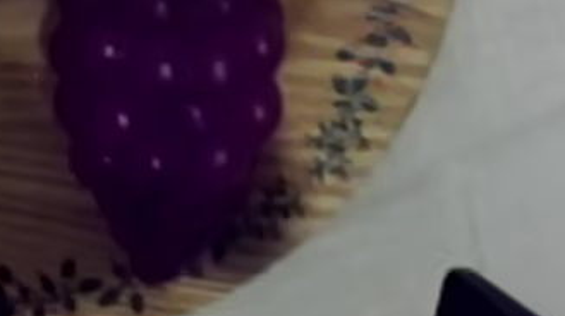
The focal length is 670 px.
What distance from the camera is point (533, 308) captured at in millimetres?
297

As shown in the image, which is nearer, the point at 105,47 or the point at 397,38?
the point at 105,47

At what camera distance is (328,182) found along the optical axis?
0.780ft

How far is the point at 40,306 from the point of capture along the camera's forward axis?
8.93 inches

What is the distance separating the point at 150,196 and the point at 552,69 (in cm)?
17.5

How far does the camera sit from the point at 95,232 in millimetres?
227

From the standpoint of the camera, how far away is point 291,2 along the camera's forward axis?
0.22 m

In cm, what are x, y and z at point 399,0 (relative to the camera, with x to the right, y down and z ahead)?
(4.1, -5.4, 22.6)

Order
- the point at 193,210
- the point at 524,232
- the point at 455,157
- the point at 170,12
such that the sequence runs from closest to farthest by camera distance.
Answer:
1. the point at 170,12
2. the point at 193,210
3. the point at 455,157
4. the point at 524,232

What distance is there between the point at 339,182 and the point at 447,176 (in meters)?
0.05

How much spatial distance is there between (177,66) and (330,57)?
0.239 ft

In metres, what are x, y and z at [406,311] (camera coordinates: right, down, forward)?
(0.054, 0.066, 0.278)

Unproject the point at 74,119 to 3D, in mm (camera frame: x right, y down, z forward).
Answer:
(-58, -11, 179)

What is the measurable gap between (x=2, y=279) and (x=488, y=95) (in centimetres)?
19.9

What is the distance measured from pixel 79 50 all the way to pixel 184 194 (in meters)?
0.05

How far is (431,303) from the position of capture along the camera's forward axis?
0.28 metres

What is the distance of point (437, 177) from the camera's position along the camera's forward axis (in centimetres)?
26.2

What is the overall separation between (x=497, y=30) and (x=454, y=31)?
20mm

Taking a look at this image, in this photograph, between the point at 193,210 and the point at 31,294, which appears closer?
the point at 193,210

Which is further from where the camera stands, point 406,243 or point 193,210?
point 406,243

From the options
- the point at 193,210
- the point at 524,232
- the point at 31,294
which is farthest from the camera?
the point at 524,232

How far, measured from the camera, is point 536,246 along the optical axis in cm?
28.6

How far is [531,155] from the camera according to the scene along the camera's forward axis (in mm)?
270
